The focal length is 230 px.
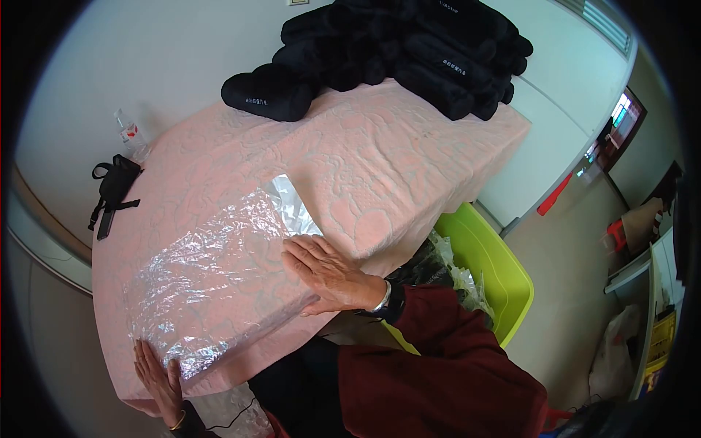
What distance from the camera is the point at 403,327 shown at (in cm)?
32.6

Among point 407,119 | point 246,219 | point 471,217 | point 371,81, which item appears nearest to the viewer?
point 246,219

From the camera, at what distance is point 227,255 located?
1.191 ft

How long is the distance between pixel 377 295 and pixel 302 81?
52.4 centimetres

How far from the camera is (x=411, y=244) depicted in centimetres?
55.2

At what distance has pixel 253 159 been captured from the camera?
482mm

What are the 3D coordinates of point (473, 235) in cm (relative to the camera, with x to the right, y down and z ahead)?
(52.6, 2.6, 85.0)

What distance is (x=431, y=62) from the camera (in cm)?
54.2

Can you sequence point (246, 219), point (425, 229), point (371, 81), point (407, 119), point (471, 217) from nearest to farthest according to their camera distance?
1. point (246, 219)
2. point (425, 229)
3. point (407, 119)
4. point (371, 81)
5. point (471, 217)

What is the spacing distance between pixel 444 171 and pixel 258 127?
51.0cm

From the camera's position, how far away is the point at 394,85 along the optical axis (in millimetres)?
703

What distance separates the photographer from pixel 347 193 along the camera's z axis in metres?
0.446

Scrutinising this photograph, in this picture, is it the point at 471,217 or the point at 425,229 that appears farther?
the point at 471,217

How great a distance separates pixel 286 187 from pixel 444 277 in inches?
25.03

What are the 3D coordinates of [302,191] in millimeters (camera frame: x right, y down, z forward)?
(-94, -76, 446)

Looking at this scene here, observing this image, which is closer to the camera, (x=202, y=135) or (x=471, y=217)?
(x=202, y=135)

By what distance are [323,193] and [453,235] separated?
2.368 ft

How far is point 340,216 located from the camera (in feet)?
1.376

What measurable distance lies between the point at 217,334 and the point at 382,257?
38.8 centimetres

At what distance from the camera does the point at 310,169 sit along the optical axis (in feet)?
1.555

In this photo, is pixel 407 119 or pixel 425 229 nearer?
pixel 425 229

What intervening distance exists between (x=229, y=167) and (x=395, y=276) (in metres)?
0.613

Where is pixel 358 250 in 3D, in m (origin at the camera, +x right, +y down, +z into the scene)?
(0.016, 0.037, 0.390)
